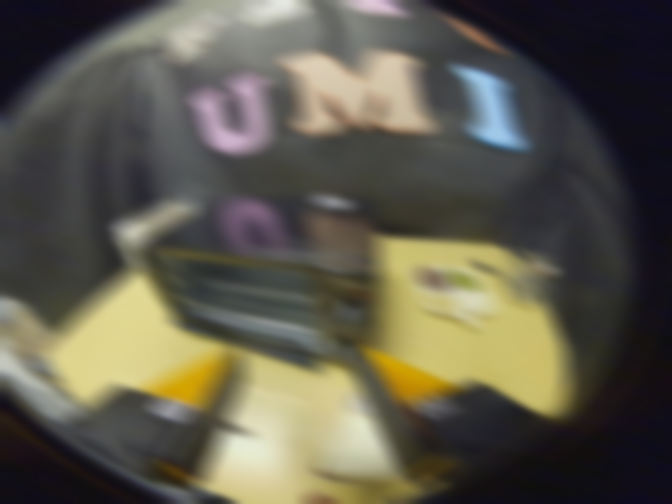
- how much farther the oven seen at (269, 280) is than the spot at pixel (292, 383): 13.0 cm.
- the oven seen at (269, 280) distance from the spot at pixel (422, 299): 28.5 cm.
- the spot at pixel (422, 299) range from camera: 40.3 cm.
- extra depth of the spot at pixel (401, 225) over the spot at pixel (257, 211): 32.5 cm.
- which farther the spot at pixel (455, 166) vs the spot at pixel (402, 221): The spot at pixel (402, 221).
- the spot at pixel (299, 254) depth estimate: 20.4 cm.
